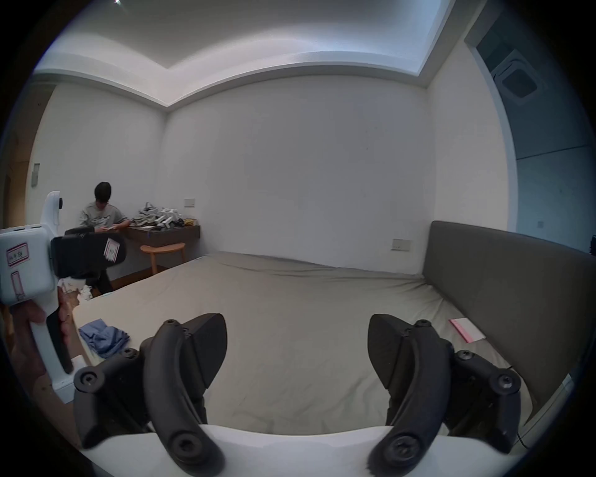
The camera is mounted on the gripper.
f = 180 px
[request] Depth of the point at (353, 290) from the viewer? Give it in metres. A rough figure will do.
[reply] Somewhere near 1.04 metres.
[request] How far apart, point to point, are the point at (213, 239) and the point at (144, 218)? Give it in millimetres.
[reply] That's roughly 872 millimetres.
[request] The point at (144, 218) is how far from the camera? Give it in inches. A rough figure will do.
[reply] Its depth is about 57 inches.
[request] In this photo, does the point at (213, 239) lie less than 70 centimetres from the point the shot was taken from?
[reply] No.
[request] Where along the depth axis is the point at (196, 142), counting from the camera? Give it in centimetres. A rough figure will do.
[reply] I'd estimate 158 centimetres.
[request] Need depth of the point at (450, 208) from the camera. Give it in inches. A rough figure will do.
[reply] It's 39 inches away.
